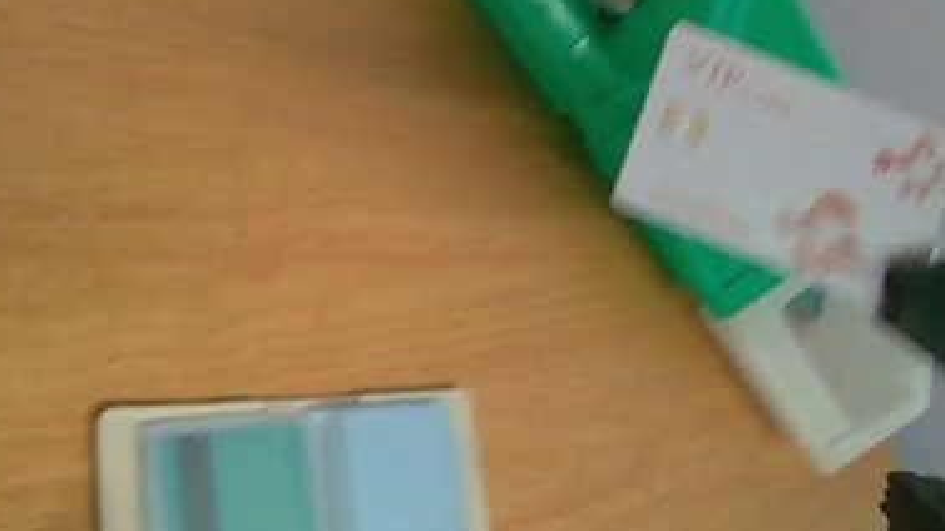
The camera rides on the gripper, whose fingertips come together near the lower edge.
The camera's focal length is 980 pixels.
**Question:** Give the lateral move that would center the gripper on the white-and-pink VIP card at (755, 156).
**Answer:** 88 millimeters right

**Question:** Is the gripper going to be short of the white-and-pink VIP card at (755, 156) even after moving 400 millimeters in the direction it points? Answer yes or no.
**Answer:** No

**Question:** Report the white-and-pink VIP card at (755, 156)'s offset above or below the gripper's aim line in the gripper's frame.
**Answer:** 32 millimeters down

